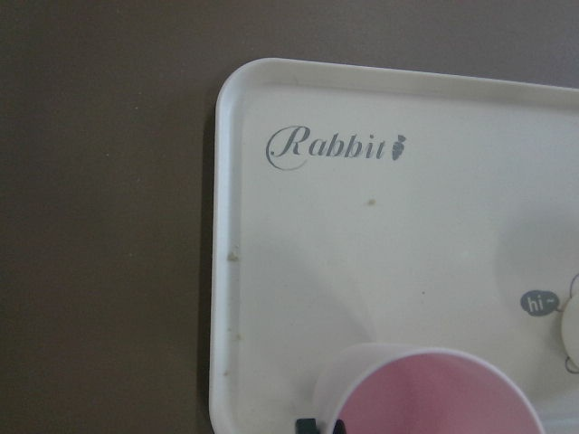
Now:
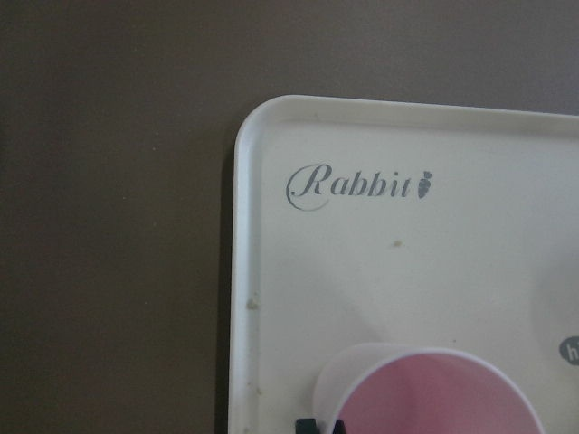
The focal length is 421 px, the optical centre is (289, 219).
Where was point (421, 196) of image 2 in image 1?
[394, 158]
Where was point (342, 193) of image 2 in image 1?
[320, 153]
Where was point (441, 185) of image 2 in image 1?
[414, 148]
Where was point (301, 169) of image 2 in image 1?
[281, 130]
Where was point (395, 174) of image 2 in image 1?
[371, 136]
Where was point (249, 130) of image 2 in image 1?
[229, 92]
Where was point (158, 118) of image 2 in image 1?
[140, 79]
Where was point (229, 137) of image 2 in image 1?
[210, 98]
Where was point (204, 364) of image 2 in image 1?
[187, 314]
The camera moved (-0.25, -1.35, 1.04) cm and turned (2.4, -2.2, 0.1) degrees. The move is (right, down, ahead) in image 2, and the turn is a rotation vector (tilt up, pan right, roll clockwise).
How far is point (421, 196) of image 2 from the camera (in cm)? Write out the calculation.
Match in image 1: (394, 158)
Lens distortion: small
Without the rotation = (394, 158) rotated by (-2.4, 2.2, -0.1) degrees = (411, 175)
Disparity in y = 175 - 196 = -21 px
Pixels from centre = 175 - 219 = -44 px
Depth = (focal length * move down - pixels from centre * move ahead) / disparity = (421 * (-1.35) - (-44) * 1.04) / (-21) = (-568.35 - (-45.76)) / (-21) = -522.59 / (-21) = 24.9 cm
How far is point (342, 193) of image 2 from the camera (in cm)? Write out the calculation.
Match in image 1: (320, 153)
Lens distortion: small
Without the rotation = (320, 153) rotated by (-2.4, 2.2, -0.1) degrees = (336, 171)
Disparity in y = 171 - 193 = -22 px
Pixels from centre = 171 - 219 = -48 px
Depth = (focal length * move down - pixels from centre * move ahead) / disparity = (421 * (-1.35) - (-48) * 1.04) / (-22) = (-568.35 - (-49.92)) / (-22) = -518.43 / (-22) = 23.6 cm
